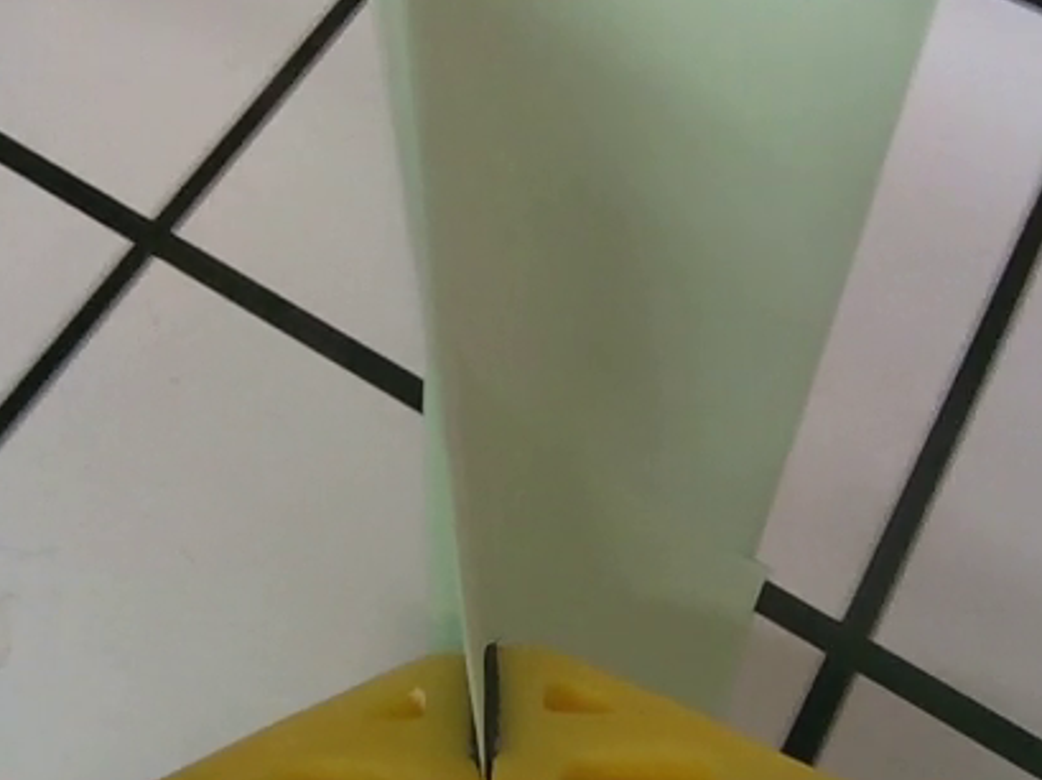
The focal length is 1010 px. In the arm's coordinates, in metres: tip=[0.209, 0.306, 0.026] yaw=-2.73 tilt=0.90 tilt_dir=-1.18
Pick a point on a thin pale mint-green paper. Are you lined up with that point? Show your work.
Thin pale mint-green paper: at (656, 21)
Spot straight below the gripper: (484, 727)
Offset right in the picture ~ 0.028 m
Offset up in the picture ~ 0.096 m
Picture right, in the arm's axes = (cos(yaw), sin(yaw)) = (cos(-2.73), sin(-2.73)) = (-0.916, -0.400)
Picture up, in the arm's axes = (-sin(yaw), cos(yaw)) = (0.400, -0.916)
Move = offset right * picture right + offset up * picture up = 0.028 * (-0.916, -0.400) + 0.096 * (0.400, -0.916) = (0.013, -0.099) m
New position = tip + move = (0.209, 0.306) + (0.013, -0.099) = (0.222, 0.207) m
Length of the move = sqrt(0.013**2 + (-0.099)**2) = 0.100 m
Lined up (within 0.02 m)? 0.100 >= 0.02, so no
